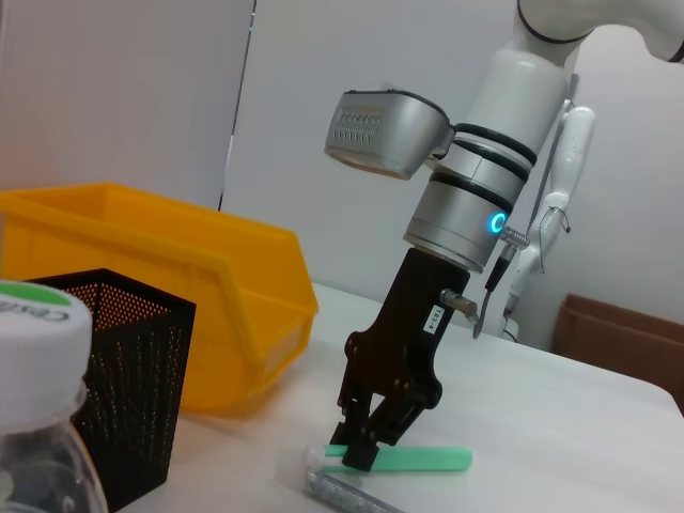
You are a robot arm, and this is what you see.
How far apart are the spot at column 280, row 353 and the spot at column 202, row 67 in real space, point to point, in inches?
About 16.8 inches.

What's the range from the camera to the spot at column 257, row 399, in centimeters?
About 51.0 centimeters.

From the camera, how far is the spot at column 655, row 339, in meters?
About 2.441 meters.

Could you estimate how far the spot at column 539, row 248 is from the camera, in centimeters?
About 222.6 centimeters.

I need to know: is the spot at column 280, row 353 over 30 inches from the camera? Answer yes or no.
No.

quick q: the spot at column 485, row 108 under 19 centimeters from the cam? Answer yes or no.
No.

